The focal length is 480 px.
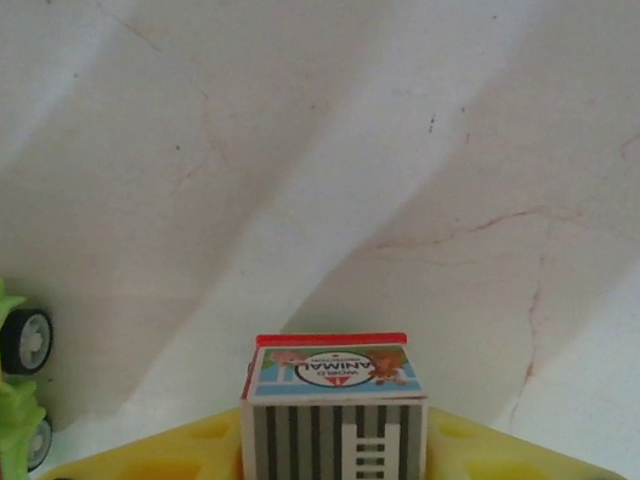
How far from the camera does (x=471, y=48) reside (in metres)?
0.094

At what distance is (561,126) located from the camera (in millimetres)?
96

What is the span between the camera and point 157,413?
4.04 inches

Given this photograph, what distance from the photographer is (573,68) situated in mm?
95

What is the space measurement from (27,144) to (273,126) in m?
0.049

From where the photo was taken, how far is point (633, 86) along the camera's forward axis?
0.096m

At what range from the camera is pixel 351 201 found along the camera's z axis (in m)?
0.098

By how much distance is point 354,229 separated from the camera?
98 mm

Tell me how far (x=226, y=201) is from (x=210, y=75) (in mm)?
24

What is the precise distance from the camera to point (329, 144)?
96mm

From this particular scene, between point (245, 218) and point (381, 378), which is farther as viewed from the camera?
point (245, 218)

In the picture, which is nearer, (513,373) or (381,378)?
(381,378)

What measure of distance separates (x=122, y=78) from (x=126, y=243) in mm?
32

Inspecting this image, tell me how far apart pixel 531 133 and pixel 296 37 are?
50 millimetres

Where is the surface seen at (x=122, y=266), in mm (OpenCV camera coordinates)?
(-41, 6, 98)

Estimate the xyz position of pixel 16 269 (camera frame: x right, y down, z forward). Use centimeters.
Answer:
(-6.2, 0.6, 9.8)

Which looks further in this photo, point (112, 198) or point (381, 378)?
point (112, 198)

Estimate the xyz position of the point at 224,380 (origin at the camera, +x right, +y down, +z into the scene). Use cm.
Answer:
(-2.1, 3.0, 10.2)

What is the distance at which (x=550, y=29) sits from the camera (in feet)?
0.308

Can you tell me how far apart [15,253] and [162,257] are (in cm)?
3.0
